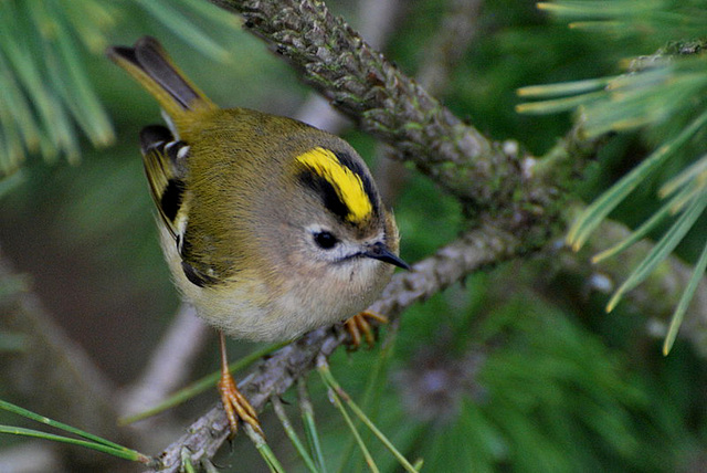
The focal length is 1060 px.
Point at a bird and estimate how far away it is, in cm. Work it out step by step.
Location: (259, 216)
Endpoints: (136, 43), (351, 328)
Size in the image = √((351 − 136)² + (328 − 43)²) = 357 px
Actual size ≈ 7.4 cm
Distance from the camera = focal length × actual size ÷ size in the image = 1060 × 7.4 ÷ 357 = 22.0 cm
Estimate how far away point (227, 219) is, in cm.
22.4
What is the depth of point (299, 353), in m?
0.192
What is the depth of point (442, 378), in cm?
23.0
